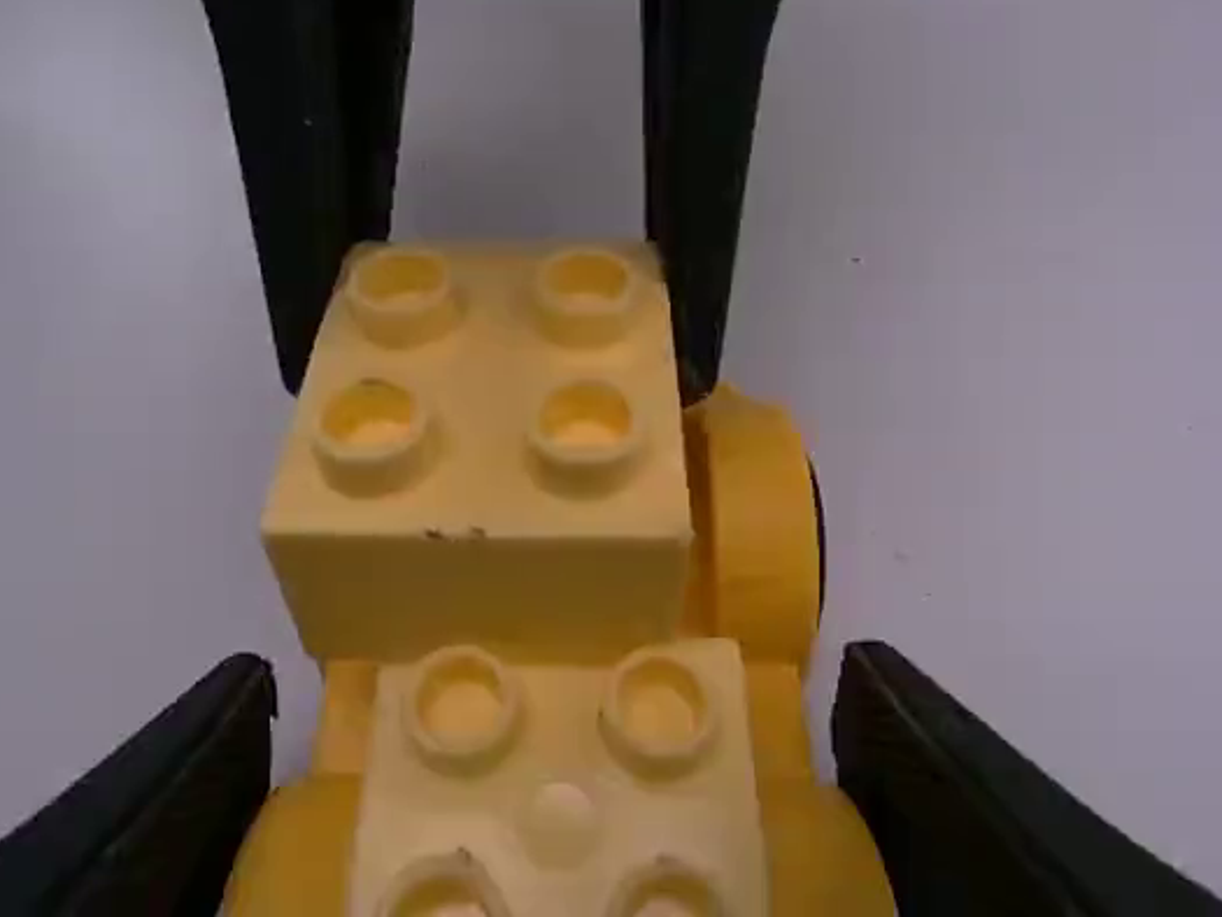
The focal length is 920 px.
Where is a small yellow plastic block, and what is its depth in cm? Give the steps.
Pixel: (536, 790)
Edge pixels: (366, 778), (752, 778)
Apparent span = 752 - 366 = 386 px
True span ≈ 3.1 cm
Depth = focal length * true span / apparent span = 920 * 3.1 / 386 = 7.4 cm
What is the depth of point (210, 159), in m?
0.202
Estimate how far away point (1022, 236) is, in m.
0.179
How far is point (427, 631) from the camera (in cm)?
7.8
